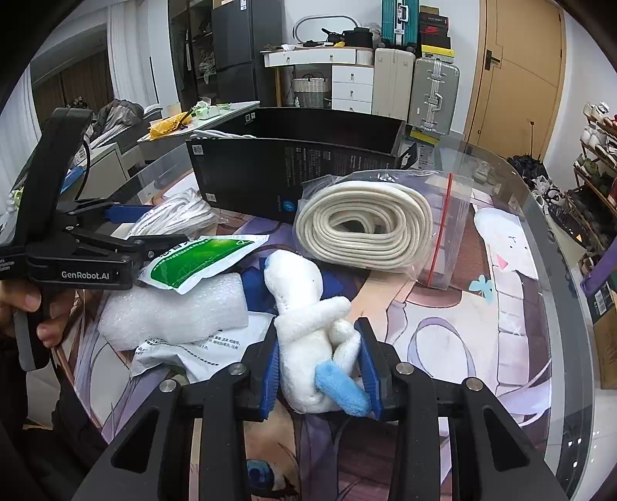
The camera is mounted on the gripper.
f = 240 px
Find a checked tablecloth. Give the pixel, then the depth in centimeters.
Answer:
Not in frame.
What's the range from the camera to point x=252, y=375?
Answer:
7.5 cm.
For this image, determine the depth of the printed white pouch at x=185, y=351.
Answer:
10.7 cm.
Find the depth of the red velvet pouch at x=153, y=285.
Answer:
Not found.
